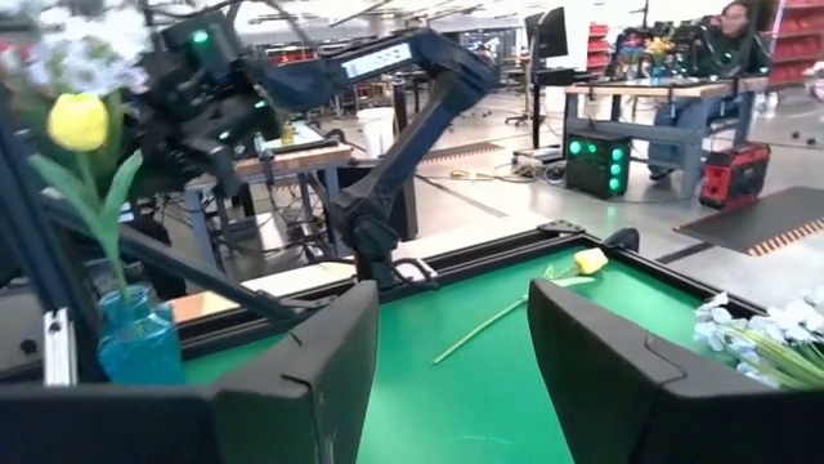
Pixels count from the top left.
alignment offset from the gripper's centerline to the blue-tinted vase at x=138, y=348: 28 centimetres left, 20 centimetres down.
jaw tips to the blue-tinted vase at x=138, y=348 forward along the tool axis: 25 centimetres.
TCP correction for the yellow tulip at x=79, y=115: 28 centimetres left, 2 centimetres up.
